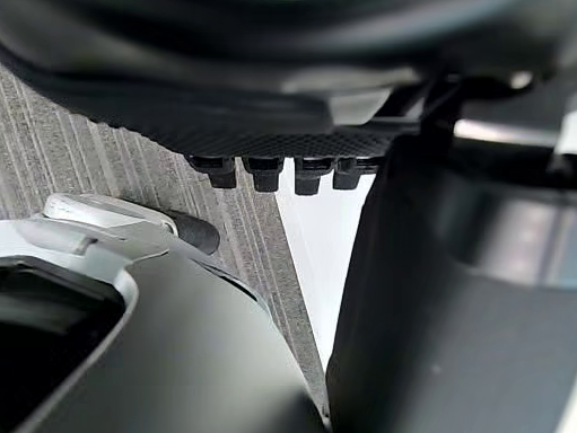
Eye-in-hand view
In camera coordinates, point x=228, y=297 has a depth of 11.0 cm.
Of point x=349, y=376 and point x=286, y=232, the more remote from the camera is point x=286, y=232.
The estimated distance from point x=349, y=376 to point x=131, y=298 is 6.1 cm.
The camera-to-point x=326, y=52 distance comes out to 4.8 cm.
